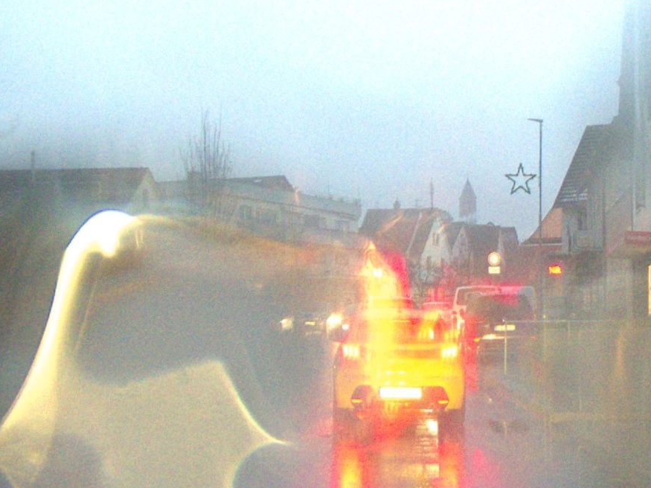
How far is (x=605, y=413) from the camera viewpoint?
49.8 feet

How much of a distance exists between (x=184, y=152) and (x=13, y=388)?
28.5 meters

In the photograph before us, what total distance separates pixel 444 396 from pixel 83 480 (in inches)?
204

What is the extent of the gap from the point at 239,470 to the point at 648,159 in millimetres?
23659

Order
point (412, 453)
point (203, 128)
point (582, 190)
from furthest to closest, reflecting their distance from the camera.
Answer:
point (582, 190) > point (203, 128) > point (412, 453)

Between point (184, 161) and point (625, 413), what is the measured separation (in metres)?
31.1

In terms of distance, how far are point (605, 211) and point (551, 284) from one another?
10315 mm

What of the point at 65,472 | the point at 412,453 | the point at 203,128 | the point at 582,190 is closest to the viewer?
the point at 65,472

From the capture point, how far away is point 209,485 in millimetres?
10577

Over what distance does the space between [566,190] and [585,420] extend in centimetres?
5559

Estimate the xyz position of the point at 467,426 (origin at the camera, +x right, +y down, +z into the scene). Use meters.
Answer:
(1.73, 2.12, 14.49)

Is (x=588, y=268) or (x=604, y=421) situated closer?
(x=604, y=421)

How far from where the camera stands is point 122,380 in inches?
934

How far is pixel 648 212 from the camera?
32842 mm

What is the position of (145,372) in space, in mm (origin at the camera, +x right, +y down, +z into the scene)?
(-3920, 2690, 26643)

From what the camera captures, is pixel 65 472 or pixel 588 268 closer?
pixel 65 472

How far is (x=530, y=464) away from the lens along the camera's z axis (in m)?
11.3

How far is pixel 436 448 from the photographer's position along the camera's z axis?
14503 mm

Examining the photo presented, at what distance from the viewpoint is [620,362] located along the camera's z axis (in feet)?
75.6

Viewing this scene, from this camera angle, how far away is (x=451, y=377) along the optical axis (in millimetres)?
14665

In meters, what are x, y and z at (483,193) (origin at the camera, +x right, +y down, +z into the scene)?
(7.68, -2.35, 58.08)

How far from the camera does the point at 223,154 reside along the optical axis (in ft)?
145

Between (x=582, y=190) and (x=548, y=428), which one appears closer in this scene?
(x=548, y=428)
